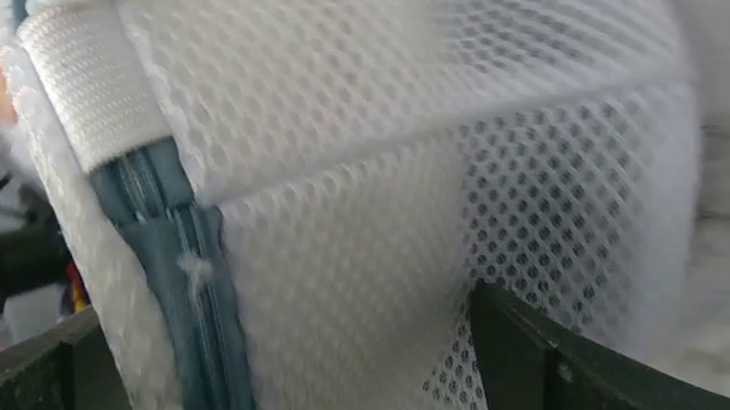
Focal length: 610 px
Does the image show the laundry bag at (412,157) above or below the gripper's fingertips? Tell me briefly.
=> In the image, the laundry bag at (412,157) is above the gripper's fingertips.
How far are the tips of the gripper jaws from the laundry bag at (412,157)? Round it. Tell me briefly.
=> About 0.05 metres.
